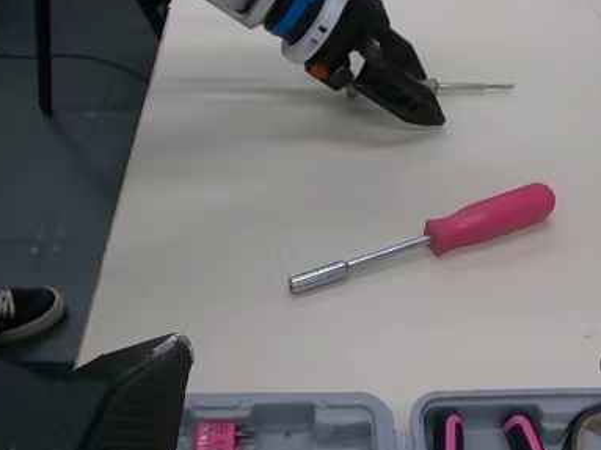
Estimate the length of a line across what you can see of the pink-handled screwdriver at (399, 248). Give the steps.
Actual size ≈ 16.8 cm
Edges: (289, 285), (554, 197)
Size in pixels = sqrt((554 - 289)^2 + (285 - 197)^2) = 279 px
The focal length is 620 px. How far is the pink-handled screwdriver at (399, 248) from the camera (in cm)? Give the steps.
Distance = focal length * actual size / size in pixels = 620 * 16.8 / 279 = 37.3 cm
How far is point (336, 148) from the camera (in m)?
0.42
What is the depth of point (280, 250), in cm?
36.0
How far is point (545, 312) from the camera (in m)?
0.33
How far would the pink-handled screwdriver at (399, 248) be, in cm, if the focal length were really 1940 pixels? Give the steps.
Distance = focal length * actual size / size in pixels = 1940 * 16.8 / 279 = 116.8 cm
